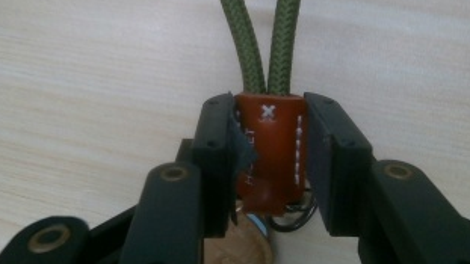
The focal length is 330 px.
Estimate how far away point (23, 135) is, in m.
0.164
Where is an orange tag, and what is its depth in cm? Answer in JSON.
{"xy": [271, 115], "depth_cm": 8.7}
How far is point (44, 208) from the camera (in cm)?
15.9
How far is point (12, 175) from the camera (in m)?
0.163
